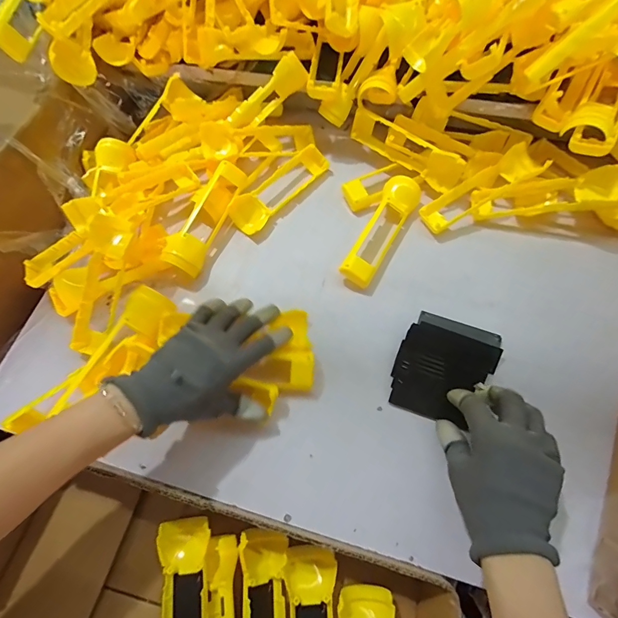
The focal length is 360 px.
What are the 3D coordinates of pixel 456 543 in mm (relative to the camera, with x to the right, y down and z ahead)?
(135, 214, 334)

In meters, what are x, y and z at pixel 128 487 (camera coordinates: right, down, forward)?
(-0.193, 0.191, 0.388)

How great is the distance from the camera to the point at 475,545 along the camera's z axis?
0.282 m

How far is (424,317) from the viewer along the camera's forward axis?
43.2cm

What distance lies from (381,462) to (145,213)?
1.381 feet

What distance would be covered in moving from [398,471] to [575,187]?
40.3cm

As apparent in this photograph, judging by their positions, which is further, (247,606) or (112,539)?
(112,539)

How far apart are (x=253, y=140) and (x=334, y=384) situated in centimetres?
37.9

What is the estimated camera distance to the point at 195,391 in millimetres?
326

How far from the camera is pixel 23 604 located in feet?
1.132

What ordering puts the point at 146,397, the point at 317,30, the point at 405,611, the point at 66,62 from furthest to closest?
the point at 317,30 → the point at 66,62 → the point at 405,611 → the point at 146,397

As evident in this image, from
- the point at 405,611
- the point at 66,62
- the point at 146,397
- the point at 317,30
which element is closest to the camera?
the point at 146,397

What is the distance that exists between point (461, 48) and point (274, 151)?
10.49 inches

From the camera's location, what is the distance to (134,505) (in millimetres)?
383

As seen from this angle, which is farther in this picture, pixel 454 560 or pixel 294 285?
pixel 294 285

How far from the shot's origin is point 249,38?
19.39 inches

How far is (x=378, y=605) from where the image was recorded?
1.132ft

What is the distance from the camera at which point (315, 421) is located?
1.312 ft

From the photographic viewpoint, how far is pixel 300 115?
1.990ft

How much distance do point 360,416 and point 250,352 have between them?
14.2 centimetres

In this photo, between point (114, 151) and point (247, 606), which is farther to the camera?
point (114, 151)

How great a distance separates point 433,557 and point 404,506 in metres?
0.046

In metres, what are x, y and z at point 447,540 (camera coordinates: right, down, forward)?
(0.128, 0.214, 0.337)
